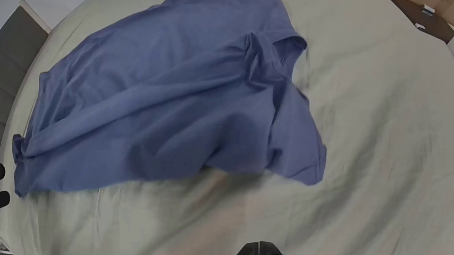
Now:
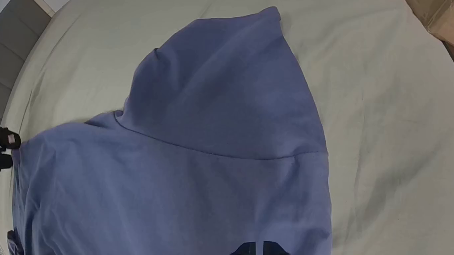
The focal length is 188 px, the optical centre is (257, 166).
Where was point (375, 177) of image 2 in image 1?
[324, 54]
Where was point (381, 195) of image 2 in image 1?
[333, 64]
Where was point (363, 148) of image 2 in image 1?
[310, 40]
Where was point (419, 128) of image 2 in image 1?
[357, 32]
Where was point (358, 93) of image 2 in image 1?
[302, 17]
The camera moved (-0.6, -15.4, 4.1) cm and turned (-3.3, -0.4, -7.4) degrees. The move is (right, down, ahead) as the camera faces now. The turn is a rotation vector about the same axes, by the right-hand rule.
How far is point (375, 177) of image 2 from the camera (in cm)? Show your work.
Match in image 1: (324, 54)
Lens distortion: too large to triangulate
Depth by eye: about 15.5 cm
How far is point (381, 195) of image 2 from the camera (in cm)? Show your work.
Match in image 1: (333, 64)
Lens distortion: too large to triangulate
Depth by eye: about 15.2 cm
